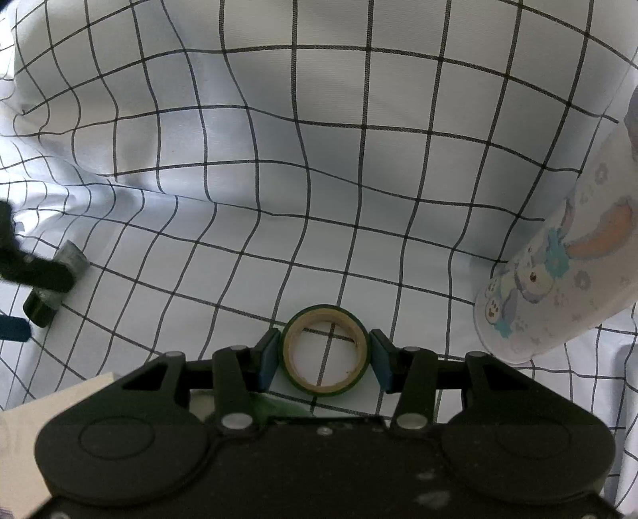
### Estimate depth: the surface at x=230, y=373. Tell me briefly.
That's 76 mm.

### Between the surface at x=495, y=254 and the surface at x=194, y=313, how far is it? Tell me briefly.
About 194 mm.

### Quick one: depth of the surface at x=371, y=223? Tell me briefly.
Its depth is about 183 mm.

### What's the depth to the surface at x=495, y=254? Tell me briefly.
The camera is 179 mm from the surface at x=495, y=254.

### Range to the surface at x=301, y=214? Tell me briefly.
186 mm from the camera.

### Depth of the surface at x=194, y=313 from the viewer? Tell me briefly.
Its depth is about 155 mm.

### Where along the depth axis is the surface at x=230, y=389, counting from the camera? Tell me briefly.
Close to 68 mm.

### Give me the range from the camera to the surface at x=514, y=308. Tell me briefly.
About 134 mm from the camera.

